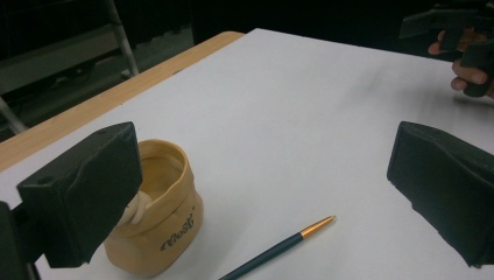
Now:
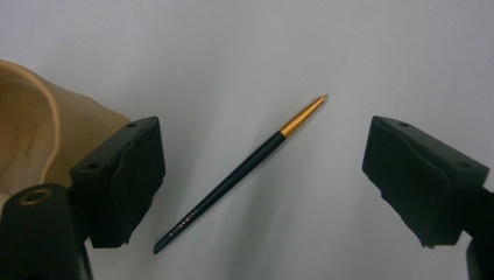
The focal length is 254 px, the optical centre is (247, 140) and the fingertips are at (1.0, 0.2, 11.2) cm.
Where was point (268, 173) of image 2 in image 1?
[288, 264]
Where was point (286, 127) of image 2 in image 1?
[304, 230]
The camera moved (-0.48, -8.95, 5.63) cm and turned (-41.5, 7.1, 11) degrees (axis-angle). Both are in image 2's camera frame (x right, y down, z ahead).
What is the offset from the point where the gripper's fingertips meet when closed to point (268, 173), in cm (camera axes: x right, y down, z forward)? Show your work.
In image 1: (288, 264)
Lens distortion: small
Without the rotation = (288, 264) rotated by (41.5, -7.1, -11) degrees = (257, 64)
Disparity in y = 64 - 173 = -109 px
Pixels from centre = 64 - 140 = -76 px
Depth = (focal length × move down - pixels from centre × move ahead) / disparity = (254 × (-8.95) - (-76) × 5.63) / (-109) = (-2273.3 - (-427.88)) / (-109) = -1845.42 / (-109) = 16.9 cm
Right of the camera = (x - centre x) × depth / focal length = (268 - 247) × 16.9 / 254 = 1.4 cm
Down from the camera = (y - centre y) × depth / focal length = (173 - 140) × 16.9 / 254 = 2.2 cm
Offset = (right, down, depth) - fingertips = (1.4, 2.2, 16.9) - (1.0, 0.2, 11.2) = (0.4, 2.0, 5.7) cm
Would closing now pinch that exact spot? no
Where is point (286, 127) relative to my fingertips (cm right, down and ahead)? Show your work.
In image 1: (304, 230)
Lens distortion: small
Without the rotation = (304, 230) rotated by (41.5, -7.1, -11) degrees = (269, 29)
Disparity in y = 29 - 127 = -98 px
Pixels from centre = 29 - 140 = -111 px
Depth = (focal length × move down - pixels from centre × move ahead) / disparity = (254 × (-8.95) - (-111) × 5.63) / (-98) = (-2273.3 - (-624.93)) / (-98) = -1648.37 / (-98) = 16.8 cm
Right of the camera = (x - centre x) × depth / focal length = (286 - 247) × 16.8 / 254 = 2.6 cm
Down from the camera = (y - centre y) × depth / focal length = (127 - 140) × 16.8 / 254 = -0.9 cm
Offset = (right, down, depth) - fingertips = (2.6, -0.9, 16.8) - (1.0, 0.2, 11.2) = (1.6, -1.1, 5.6) cm
Would closing now pinch that exact spot? no
